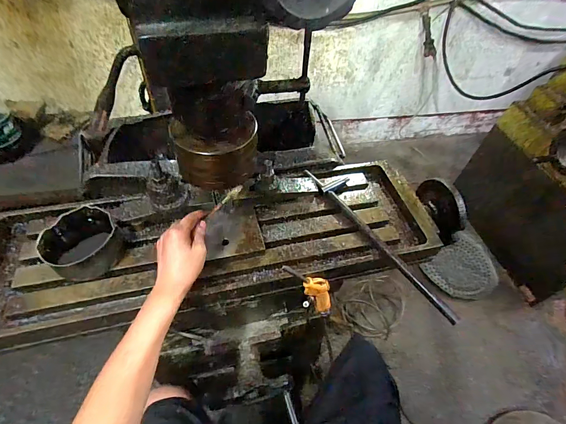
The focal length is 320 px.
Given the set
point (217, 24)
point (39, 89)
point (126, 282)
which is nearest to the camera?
point (217, 24)

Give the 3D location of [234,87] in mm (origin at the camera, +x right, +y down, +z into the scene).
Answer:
(-60, -154, 398)

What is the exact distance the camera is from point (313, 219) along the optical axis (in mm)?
616

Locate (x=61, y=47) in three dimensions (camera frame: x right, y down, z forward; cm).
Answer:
(-93.8, -69.5, 136.0)

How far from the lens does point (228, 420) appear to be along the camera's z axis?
1134 millimetres

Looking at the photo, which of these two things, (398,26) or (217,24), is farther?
(398,26)

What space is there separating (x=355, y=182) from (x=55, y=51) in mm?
1449

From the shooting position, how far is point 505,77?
6.177 ft

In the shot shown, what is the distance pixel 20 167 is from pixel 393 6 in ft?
5.786

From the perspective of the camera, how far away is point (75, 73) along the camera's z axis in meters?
1.453

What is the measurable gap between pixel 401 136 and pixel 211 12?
2130mm

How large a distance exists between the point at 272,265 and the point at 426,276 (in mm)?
1247

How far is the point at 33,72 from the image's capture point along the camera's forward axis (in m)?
1.412

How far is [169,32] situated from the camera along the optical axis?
11.61 inches

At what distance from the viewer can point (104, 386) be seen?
1.092 feet

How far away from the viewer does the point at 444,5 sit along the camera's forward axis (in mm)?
1495

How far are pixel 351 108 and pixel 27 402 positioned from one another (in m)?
2.018

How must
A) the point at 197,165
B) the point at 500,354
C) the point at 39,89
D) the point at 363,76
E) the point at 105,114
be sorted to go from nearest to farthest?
1. the point at 105,114
2. the point at 197,165
3. the point at 500,354
4. the point at 39,89
5. the point at 363,76

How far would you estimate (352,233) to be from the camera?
0.609 m

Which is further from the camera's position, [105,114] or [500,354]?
[500,354]

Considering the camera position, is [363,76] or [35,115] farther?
[363,76]

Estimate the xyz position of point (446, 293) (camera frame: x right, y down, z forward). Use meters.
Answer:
(0.758, 0.379, 1.494)

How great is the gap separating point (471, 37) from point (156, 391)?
2082 mm
